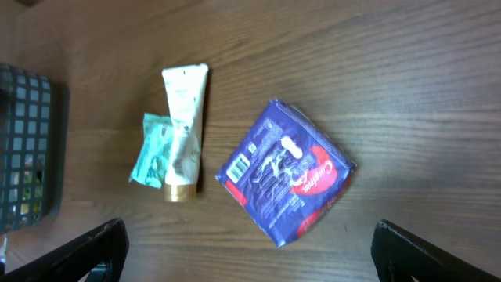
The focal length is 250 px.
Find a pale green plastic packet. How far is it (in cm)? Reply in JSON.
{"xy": [149, 172], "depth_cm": 40.9}
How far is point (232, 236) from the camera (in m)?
0.380
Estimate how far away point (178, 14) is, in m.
0.452
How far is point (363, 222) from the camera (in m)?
0.295
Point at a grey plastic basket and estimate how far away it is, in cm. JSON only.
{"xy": [34, 106], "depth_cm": 54.6}
